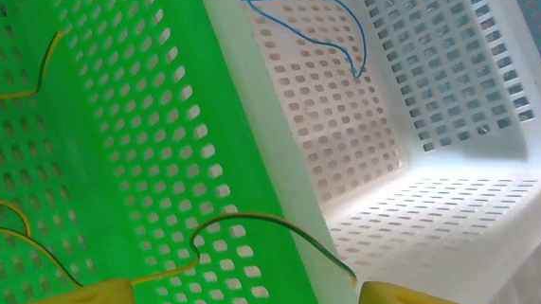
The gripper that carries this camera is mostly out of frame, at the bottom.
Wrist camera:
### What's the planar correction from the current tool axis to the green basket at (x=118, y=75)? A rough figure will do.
Just 5 cm to the left and 4 cm up.

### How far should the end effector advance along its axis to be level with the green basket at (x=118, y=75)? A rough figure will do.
Approximately 9 cm.

